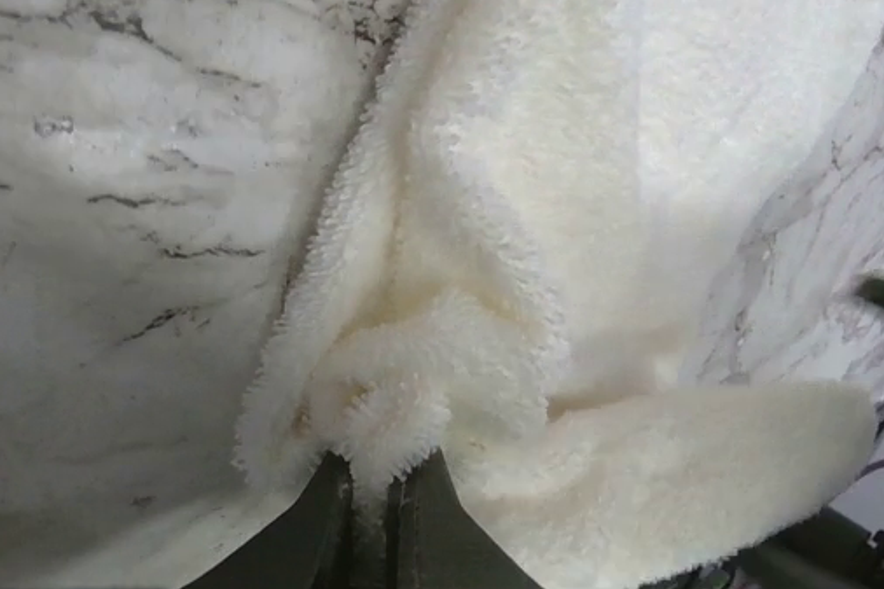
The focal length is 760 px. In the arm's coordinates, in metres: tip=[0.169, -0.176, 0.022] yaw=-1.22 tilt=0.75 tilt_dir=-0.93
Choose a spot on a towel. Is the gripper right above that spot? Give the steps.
Towel: at (621, 74)
Going straight down, the gripper lands at: (336, 419)
Gap right in the image: about 0.054 m
Gap up in the image: about 0.064 m
Image right, in the arm's axes = (cos(yaw), sin(yaw)) = (cos(-1.22), sin(-1.22)) = (0.344, -0.939)
Image up, in the arm's axes = (-sin(yaw), cos(yaw)) = (0.939, 0.344)
Move = gap right * image right + gap up * image up = 0.054 * (0.344, -0.939) + 0.064 * (0.939, 0.344) = (0.079, -0.029) m
Target = tip + move = (0.169, -0.176) + (0.079, -0.029) = (0.248, -0.205) m
Distance to move = sqrt(0.079^2 + (-0.029)^2) = 0.084 m
Lined up (within 0.02 m)? 0.084 >= 0.02, so no
